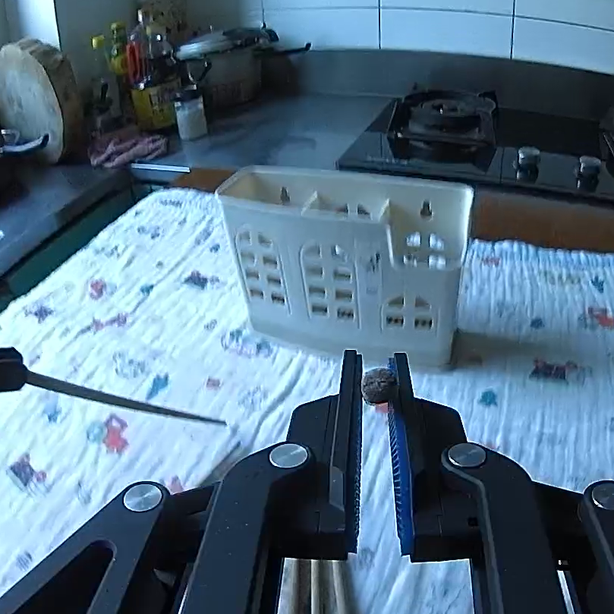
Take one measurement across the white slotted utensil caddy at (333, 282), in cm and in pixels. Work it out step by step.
Actual span ≈ 15.4 cm
Edges: (325, 352), (348, 172)
Apparent span = √((348 - 325)² + (352 - 172)²) = 181 px
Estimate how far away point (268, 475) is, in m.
0.072
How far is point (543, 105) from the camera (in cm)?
103.6
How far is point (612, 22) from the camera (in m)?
0.891
